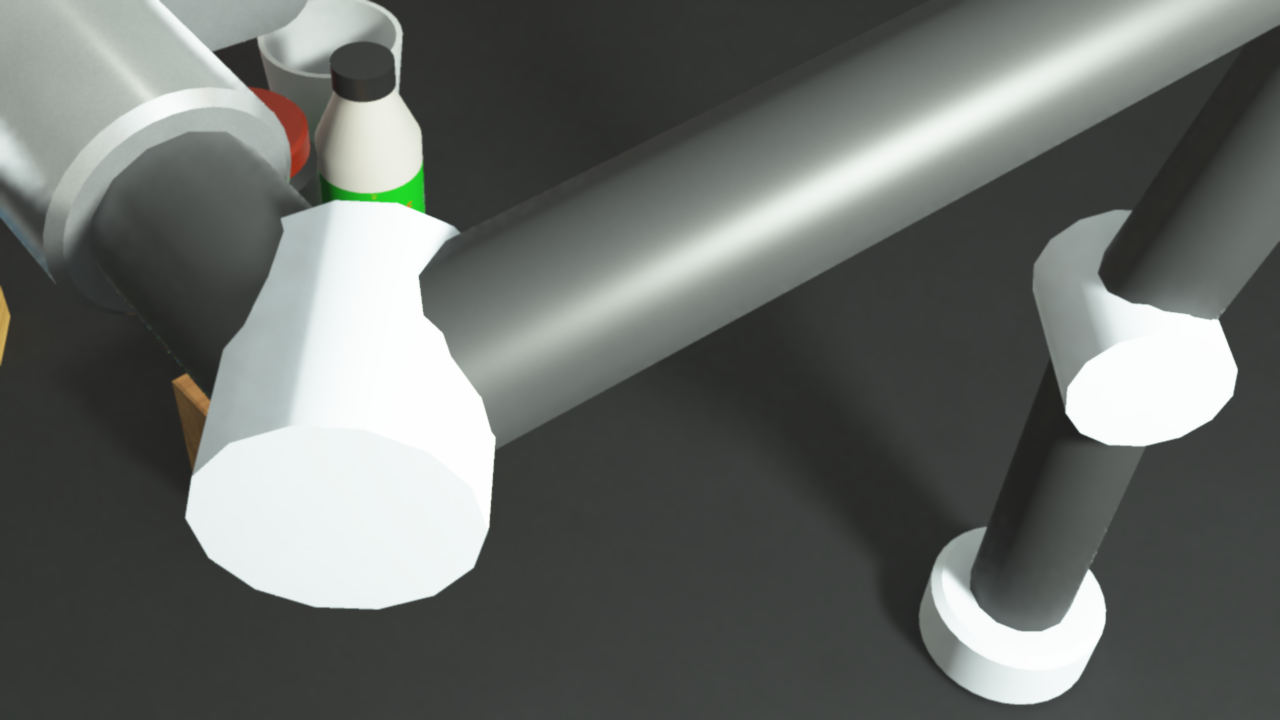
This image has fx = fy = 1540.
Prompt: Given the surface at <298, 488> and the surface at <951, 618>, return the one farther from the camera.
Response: The surface at <951, 618>.

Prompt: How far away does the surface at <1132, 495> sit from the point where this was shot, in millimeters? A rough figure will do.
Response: ~753 millimeters.

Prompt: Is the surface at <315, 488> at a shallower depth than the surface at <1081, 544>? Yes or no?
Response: Yes.

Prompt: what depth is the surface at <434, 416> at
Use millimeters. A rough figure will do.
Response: ~288 millimeters.

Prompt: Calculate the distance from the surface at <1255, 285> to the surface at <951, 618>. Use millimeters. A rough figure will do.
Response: ~338 millimeters.

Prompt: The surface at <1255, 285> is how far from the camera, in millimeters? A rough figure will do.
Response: ~866 millimeters.

